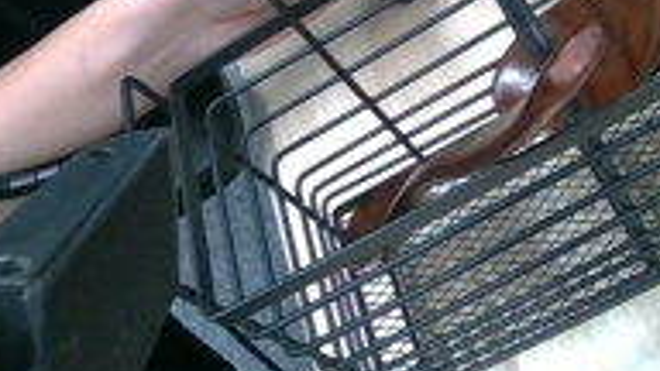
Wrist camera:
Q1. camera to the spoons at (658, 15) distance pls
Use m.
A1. 0.181 metres.

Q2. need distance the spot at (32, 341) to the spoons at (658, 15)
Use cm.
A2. 16.7 centimetres.

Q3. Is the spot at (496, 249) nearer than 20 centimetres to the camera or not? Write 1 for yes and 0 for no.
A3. 0

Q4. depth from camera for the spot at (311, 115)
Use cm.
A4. 37.0 centimetres.

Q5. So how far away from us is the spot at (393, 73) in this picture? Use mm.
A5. 353 millimetres.

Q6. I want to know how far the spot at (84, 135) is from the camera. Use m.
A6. 0.343 metres.

